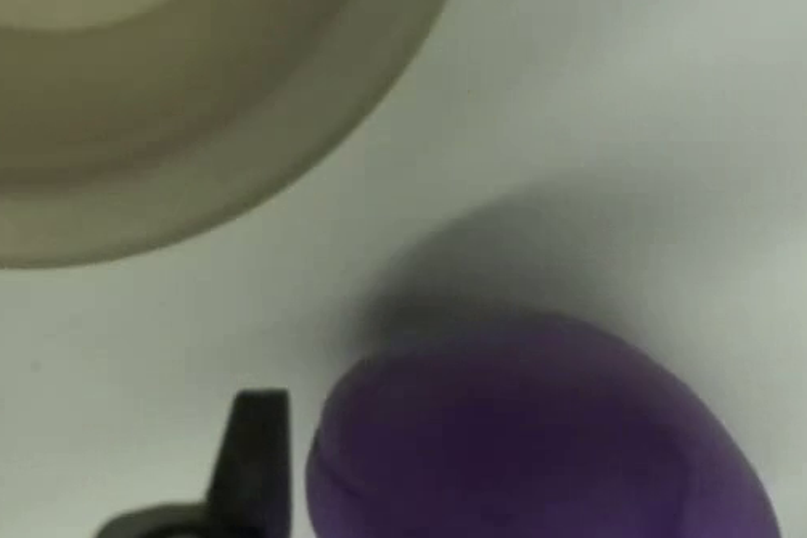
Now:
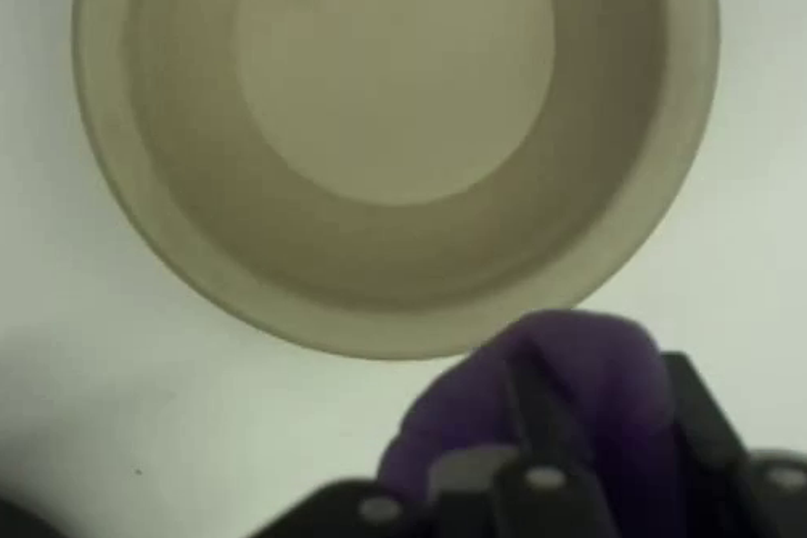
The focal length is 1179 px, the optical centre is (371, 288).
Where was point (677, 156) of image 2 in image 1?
out of view
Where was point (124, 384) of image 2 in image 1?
out of view
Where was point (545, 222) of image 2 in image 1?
[258, 42]
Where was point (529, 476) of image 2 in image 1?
on the gripper
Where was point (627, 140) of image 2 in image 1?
out of view
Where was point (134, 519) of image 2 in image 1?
out of view
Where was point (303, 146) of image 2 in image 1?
out of view
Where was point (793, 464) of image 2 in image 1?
on the gripper
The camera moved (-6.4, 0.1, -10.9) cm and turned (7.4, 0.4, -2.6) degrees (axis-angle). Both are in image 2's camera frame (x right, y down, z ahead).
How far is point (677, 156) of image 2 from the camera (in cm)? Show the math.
Match in image 1: out of view, so can't triangulate
Depth ≈ 29.0 cm
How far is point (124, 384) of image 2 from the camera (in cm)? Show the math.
Match in image 1: out of view, so can't triangulate
Depth ≈ 34.7 cm
